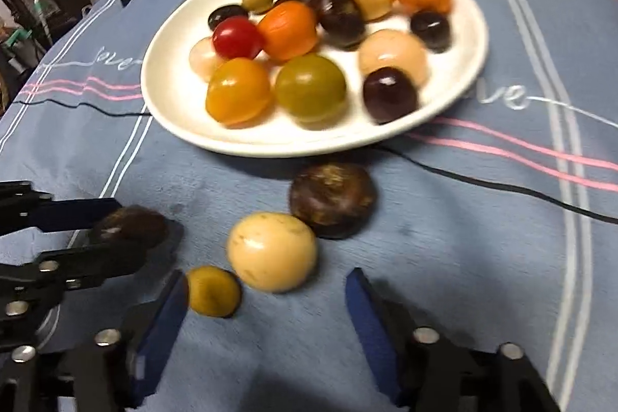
(1) What gripper opening do I need for the pale beige fruit @ x=273, y=251? [millimeters] No need to be exact.
Solution: Looks like 40 millimetres.
(2) What is the direct line distance between the white plate @ x=171, y=107 and the pale beige fruit @ x=273, y=251? [millimeters] No need to be exact.
Solution: roughly 127 millimetres
(3) Is it the pale beige fruit @ x=273, y=251 or the white plate @ x=171, y=107 that's closer to the camera?
Solution: It's the pale beige fruit.
(4) Say the depth of the small yellow fruit @ x=214, y=290. [millimeters] No need to be exact.
Solution: 140 millimetres.
